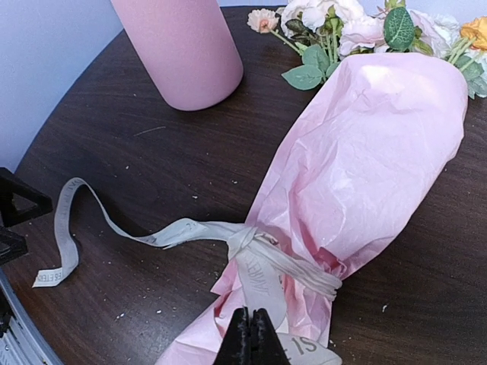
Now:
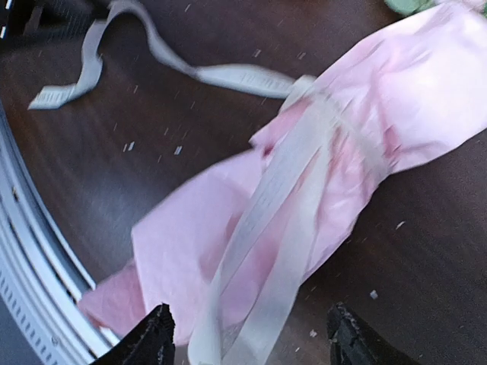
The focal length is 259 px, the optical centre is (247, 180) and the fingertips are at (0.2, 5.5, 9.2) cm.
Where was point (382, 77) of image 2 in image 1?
[299, 194]
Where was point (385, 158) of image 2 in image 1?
[331, 271]
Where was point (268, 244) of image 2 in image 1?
out of view
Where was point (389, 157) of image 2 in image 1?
[336, 268]
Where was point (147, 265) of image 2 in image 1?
out of view
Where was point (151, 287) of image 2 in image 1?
out of view
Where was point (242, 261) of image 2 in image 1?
out of view
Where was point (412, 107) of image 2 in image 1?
[336, 217]
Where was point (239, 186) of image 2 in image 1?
[203, 349]
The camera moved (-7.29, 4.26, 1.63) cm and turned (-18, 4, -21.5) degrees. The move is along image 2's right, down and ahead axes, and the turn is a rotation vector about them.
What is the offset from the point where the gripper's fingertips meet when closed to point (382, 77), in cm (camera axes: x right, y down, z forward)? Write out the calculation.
In image 1: (299, 194)
Lens distortion: too large to triangulate
Depth by eye ≈ 16.4 cm
Right of the camera ≈ 10.1 cm
Down from the camera ≈ -7.7 cm
From the fingertips = (right, down, depth) - fingertips = (10.1, -7.7, 16.4) - (0.2, 5.5, 9.2) = (9.9, -13.2, 7.2) cm
Between the fingers? no
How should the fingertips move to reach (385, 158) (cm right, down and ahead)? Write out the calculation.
In image 1: (331, 271)
Lens distortion: too large to triangulate
Depth by eye ≈ 16.9 cm
Right of the camera ≈ 10.0 cm
Down from the camera ≈ -1.6 cm
From the fingertips = (right, down, depth) - fingertips = (10.0, -1.6, 16.9) - (0.2, 5.5, 9.2) = (9.8, -7.1, 7.7) cm
Between the fingers? no
